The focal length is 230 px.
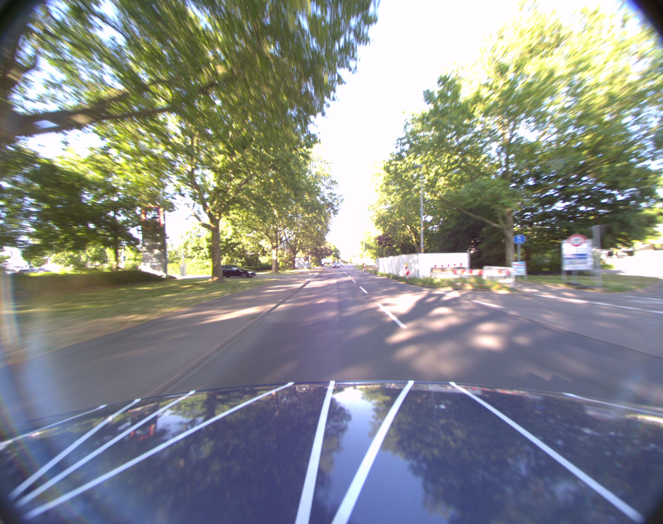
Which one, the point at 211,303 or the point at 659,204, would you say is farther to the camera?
the point at 659,204

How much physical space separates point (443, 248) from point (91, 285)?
31.7 m

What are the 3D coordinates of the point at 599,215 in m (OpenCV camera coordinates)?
(20.76, -3.81, 18.12)

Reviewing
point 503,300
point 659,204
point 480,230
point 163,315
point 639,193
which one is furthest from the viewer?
point 480,230

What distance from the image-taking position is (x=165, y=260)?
23052 mm

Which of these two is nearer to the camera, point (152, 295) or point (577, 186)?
point (152, 295)

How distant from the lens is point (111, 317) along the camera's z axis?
7154mm

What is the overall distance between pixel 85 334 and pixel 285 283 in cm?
1316

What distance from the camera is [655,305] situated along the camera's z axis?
24.8 feet

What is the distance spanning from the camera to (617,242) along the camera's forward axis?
57.0ft

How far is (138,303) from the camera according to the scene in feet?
34.2

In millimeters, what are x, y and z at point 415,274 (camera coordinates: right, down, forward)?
(5834, 700, 16353)

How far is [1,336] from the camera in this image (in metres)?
5.25

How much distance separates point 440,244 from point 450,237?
279 cm

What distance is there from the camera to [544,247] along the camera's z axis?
19.1 meters

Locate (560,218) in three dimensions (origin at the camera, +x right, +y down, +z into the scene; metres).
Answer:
(17.82, -3.59, 18.26)

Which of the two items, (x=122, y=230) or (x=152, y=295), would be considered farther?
(x=122, y=230)

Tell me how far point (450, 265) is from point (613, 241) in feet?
36.7

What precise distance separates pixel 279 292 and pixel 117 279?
13995 mm

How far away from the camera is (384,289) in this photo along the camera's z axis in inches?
516

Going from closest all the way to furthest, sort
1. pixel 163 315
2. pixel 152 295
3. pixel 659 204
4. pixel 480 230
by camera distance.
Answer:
pixel 163 315, pixel 152 295, pixel 659 204, pixel 480 230

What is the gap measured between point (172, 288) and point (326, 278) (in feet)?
42.5

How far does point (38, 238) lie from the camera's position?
600 inches
